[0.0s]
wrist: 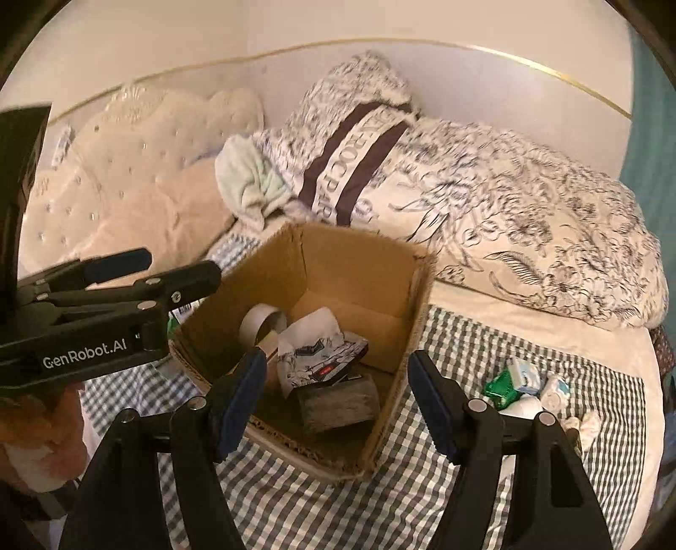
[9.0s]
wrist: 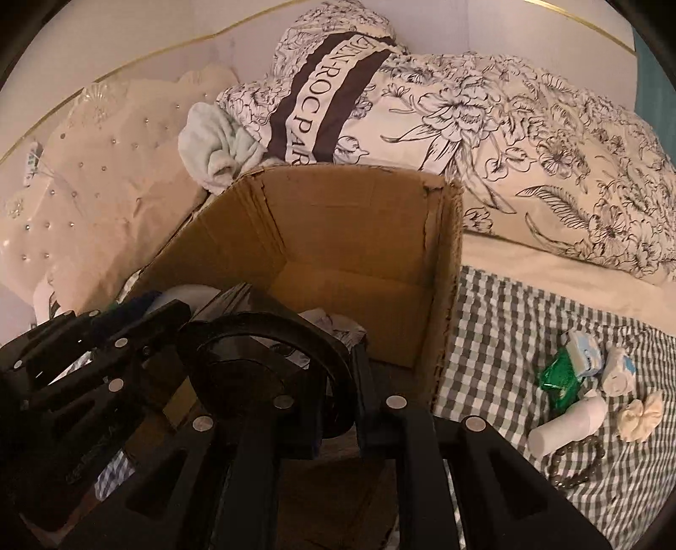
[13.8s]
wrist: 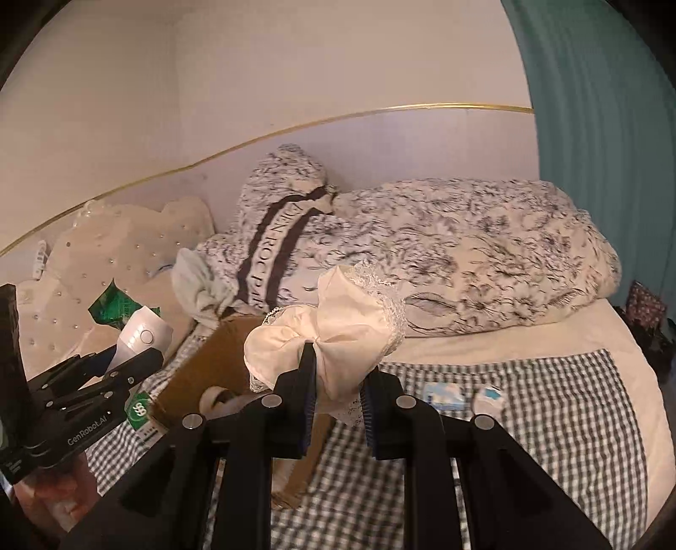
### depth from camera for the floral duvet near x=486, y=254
It's roughly 20.9 in from the lens.

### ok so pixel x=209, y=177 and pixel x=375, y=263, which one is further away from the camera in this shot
I'd go with pixel x=209, y=177.

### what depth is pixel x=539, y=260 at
Roughly 18.7 in from the viewpoint.

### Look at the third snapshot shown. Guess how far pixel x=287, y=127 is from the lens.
I'd say 46.2 in.

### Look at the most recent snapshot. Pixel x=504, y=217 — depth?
I'd estimate 24.0 in.

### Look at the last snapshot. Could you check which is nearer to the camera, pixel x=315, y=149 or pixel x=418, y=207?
Pixel x=418, y=207 is closer.

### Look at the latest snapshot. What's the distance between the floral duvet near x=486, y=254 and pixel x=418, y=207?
It comes to 9.3 in.

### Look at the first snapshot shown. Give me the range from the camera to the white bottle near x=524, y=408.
Roughly 10.0 in.

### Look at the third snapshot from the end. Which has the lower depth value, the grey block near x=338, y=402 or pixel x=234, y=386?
Pixel x=234, y=386 sits closer.

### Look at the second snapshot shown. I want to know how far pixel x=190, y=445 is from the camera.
Looks like 2.1 in.

